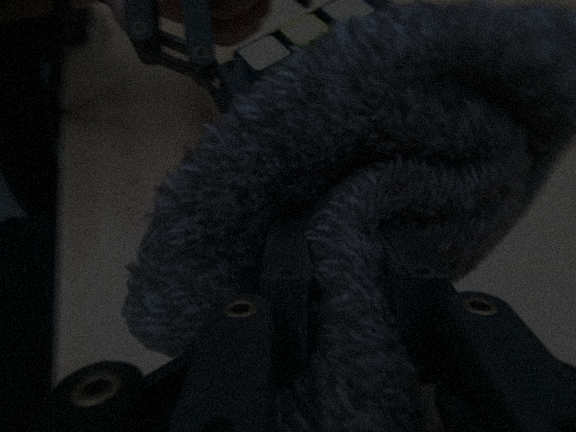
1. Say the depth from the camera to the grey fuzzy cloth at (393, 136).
84 mm
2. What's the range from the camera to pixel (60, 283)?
209 mm
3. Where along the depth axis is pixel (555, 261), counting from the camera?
206 mm
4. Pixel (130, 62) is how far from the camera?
346 mm
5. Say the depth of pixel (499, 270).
204 mm
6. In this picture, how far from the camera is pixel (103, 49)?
362 mm
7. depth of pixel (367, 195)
87 mm
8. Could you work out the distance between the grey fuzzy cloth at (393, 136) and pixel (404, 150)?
5 mm
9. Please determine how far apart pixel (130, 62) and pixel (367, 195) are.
328 mm
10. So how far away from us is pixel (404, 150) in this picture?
87 mm
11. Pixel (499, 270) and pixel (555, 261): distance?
34 mm
